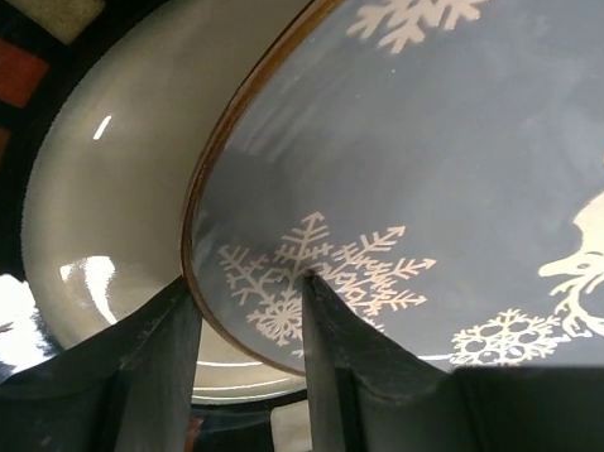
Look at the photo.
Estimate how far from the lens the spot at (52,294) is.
0.131 m
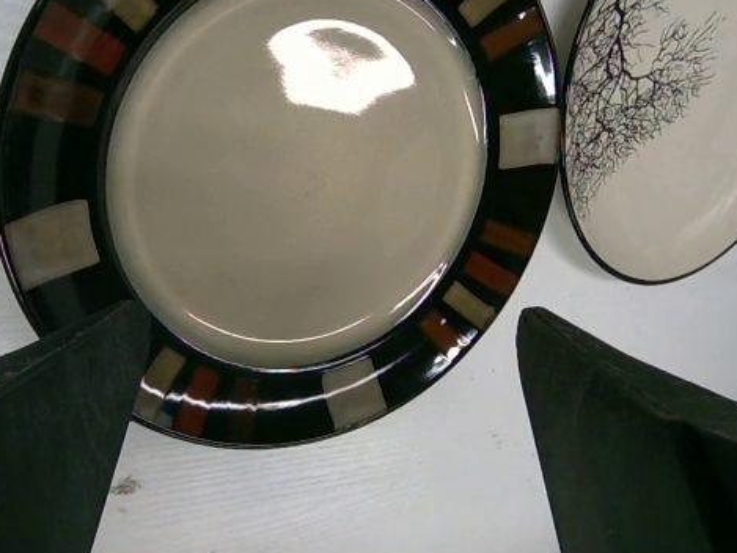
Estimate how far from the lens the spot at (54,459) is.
0.105 m
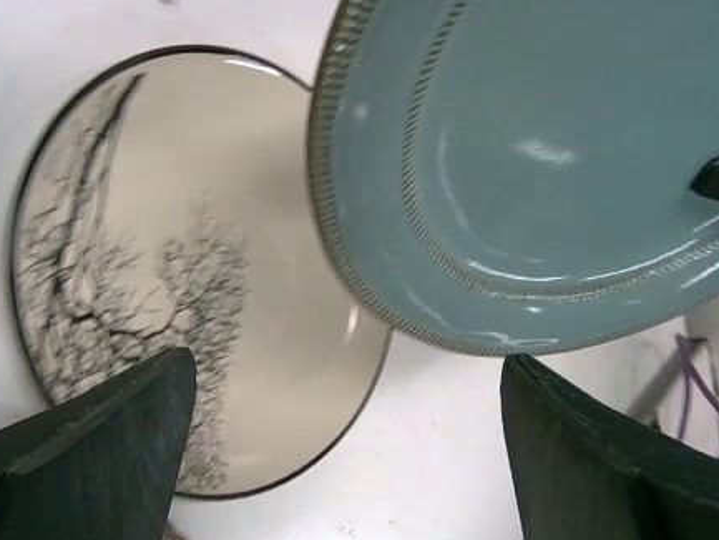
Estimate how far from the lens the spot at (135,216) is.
0.287 m
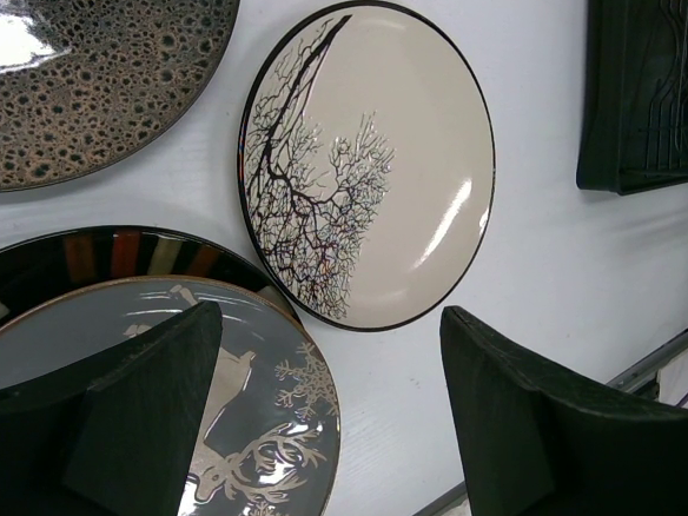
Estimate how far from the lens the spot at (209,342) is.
0.140 m
